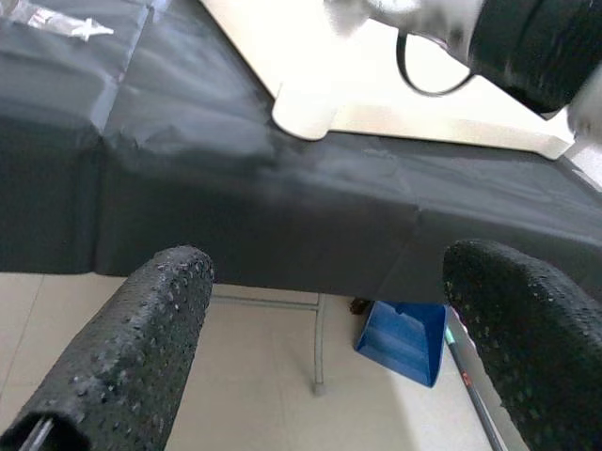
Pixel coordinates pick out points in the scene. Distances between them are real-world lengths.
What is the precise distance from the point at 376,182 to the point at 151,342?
262mm

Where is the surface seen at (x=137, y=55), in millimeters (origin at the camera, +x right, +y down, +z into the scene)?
(-141, -143, 318)

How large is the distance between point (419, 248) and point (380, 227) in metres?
0.04

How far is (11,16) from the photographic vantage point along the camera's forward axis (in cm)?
28.6

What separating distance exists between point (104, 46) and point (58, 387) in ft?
1.08

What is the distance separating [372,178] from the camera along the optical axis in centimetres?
30.8

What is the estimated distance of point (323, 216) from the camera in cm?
27.2

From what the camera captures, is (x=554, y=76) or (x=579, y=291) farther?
(x=554, y=76)

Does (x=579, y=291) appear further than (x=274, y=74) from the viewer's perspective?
No

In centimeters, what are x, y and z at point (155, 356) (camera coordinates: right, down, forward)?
(-2.5, 2.2, 6.4)

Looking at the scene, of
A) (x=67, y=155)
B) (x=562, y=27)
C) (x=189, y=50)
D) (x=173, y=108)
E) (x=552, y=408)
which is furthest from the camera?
(x=189, y=50)

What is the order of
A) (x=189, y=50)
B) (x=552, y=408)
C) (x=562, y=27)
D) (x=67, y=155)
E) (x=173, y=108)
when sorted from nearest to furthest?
(x=552, y=408) → (x=562, y=27) → (x=67, y=155) → (x=173, y=108) → (x=189, y=50)

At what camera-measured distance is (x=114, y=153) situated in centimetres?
22.4

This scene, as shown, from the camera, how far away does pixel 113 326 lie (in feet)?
0.21

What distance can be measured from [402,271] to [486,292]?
23.6cm

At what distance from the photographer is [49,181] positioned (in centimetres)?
21.5

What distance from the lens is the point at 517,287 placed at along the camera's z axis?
0.08 metres

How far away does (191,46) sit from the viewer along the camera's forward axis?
0.37 m

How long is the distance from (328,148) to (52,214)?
0.20 meters

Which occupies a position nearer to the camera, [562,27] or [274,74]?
[562,27]

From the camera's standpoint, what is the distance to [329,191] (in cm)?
27.7

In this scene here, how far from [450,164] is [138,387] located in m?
0.39

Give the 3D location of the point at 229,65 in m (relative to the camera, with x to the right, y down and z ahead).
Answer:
(-0.074, -0.157, 0.370)
